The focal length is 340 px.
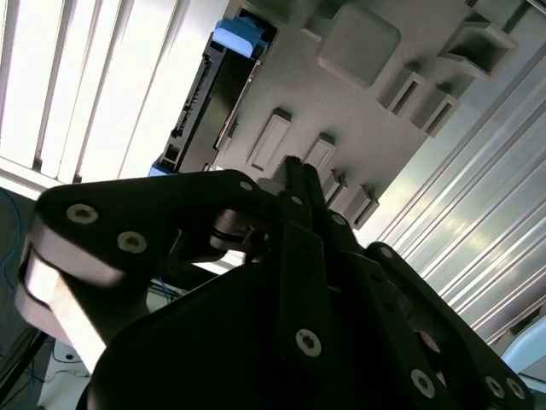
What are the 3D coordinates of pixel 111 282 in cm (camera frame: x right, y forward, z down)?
(-3.4, 7.0, 1.7)

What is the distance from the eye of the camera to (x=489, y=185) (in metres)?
0.339

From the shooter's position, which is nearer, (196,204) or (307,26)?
(196,204)

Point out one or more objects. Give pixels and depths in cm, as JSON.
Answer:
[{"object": "holder plate", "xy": [358, 77], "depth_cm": 15.4}, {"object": "disk", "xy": [214, 95], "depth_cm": 15.0}]

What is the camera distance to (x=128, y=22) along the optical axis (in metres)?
0.270

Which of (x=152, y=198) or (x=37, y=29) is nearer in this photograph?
(x=152, y=198)

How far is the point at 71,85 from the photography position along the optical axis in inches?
11.64

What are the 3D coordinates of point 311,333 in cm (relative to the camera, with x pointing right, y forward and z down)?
(0.8, 6.9, 2.7)

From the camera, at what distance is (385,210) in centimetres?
35.6

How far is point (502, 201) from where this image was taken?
13.72 inches

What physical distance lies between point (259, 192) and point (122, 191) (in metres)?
0.046

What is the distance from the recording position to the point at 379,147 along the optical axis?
31.5cm

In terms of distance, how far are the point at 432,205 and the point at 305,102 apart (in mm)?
174

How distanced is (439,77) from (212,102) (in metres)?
0.222

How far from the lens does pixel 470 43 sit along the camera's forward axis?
0.852ft

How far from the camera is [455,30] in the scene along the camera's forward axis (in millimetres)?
265

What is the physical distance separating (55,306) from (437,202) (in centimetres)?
35.2

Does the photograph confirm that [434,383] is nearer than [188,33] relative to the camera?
Yes
